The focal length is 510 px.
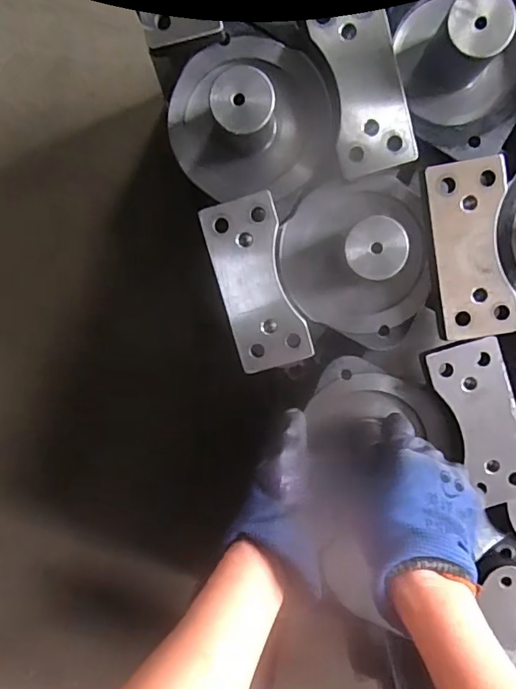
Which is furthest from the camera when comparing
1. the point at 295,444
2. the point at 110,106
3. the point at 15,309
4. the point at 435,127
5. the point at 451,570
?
the point at 15,309

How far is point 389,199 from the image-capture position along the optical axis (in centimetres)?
44.1

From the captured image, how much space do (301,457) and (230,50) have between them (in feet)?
1.15

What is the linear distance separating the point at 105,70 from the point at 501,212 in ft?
2.45

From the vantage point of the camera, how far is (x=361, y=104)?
16.08 inches

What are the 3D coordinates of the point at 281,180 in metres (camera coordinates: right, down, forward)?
(0.020, -0.144, 0.444)

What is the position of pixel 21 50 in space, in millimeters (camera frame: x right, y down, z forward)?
(-396, -494, 848)

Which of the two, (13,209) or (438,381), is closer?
(438,381)

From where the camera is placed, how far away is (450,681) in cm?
28.7

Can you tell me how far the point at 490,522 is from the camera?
50.5 centimetres

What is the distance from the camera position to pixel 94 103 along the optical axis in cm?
90.3

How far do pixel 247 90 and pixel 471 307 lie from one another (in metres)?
0.25

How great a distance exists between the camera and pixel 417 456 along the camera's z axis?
366 millimetres

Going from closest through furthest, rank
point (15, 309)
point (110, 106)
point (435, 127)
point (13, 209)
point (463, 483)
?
1. point (463, 483)
2. point (435, 127)
3. point (110, 106)
4. point (13, 209)
5. point (15, 309)

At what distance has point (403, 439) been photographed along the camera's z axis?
1.261 ft

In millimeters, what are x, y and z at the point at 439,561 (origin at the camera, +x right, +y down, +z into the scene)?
(118, 141, 328)

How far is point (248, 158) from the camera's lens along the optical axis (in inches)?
17.80

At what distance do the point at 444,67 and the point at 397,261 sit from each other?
189 millimetres

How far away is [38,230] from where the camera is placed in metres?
1.05

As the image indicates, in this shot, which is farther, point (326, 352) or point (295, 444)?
point (326, 352)

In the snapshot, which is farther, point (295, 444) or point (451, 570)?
point (295, 444)

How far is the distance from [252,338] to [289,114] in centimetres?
19.8

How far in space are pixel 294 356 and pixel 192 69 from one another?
26.2 cm
